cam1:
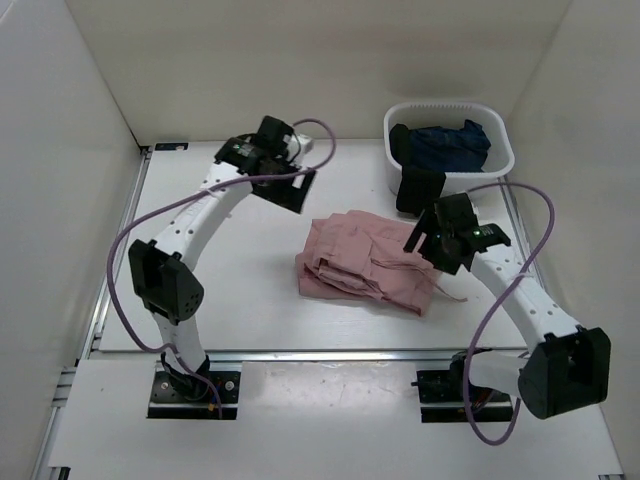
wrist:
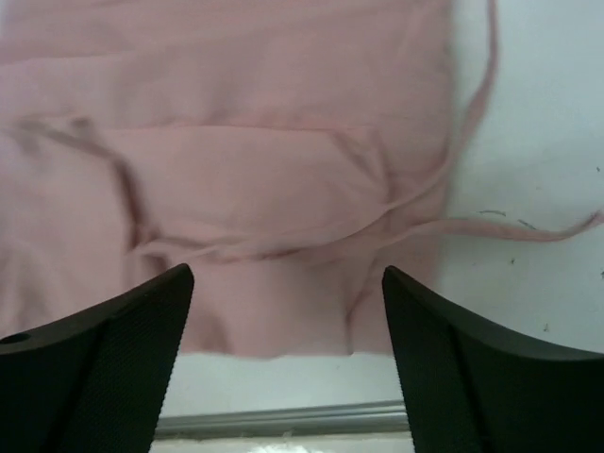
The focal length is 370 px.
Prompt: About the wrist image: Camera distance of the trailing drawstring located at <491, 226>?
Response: Roughly 23.2 cm.

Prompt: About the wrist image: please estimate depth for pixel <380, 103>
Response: 22.2 cm from the camera.

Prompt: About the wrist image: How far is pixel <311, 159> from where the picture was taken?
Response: Maybe 22.8 cm.

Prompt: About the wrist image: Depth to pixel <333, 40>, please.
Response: It's 21.7 cm away.

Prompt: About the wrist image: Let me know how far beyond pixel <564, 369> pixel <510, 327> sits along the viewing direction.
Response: Estimated 20.5 cm.

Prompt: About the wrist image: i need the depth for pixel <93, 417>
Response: Somewhere near 8.1 cm.

